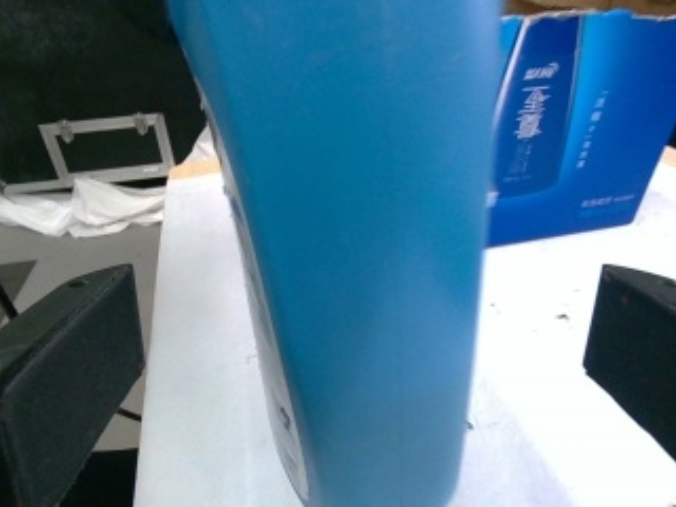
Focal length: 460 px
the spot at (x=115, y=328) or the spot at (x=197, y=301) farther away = The spot at (x=197, y=301)
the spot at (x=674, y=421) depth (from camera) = 7.6 cm
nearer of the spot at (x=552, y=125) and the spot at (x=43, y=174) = The spot at (x=552, y=125)
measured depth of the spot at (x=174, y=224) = 40.5 cm
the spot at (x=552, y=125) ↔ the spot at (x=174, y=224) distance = 31.0 cm
